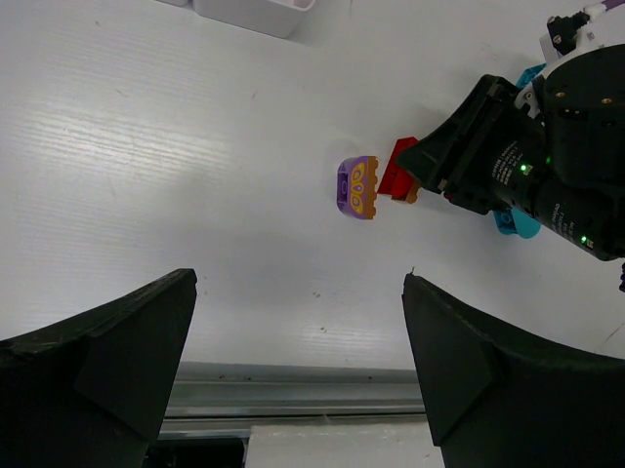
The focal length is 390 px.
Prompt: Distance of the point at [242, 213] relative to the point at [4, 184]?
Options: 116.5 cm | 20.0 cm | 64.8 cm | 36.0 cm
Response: 20.0 cm

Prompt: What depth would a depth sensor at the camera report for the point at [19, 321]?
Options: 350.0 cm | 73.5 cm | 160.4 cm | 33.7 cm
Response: 33.7 cm

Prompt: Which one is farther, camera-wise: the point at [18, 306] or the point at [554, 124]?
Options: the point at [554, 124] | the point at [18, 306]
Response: the point at [18, 306]

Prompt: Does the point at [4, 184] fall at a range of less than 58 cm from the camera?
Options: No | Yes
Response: Yes

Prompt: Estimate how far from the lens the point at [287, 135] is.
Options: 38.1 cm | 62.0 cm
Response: 38.1 cm

